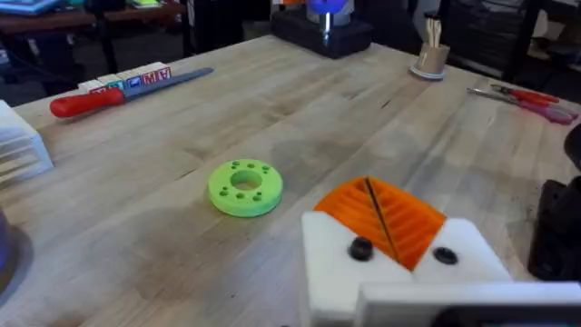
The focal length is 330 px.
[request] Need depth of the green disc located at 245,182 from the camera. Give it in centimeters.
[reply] 41.9 centimeters.
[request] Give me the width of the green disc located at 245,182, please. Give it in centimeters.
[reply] 8.7 centimeters.
